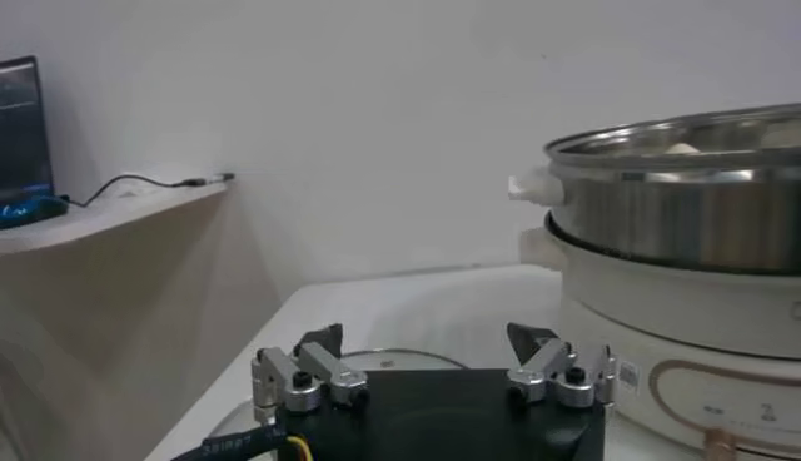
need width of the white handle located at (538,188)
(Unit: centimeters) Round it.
5

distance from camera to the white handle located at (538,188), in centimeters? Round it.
34

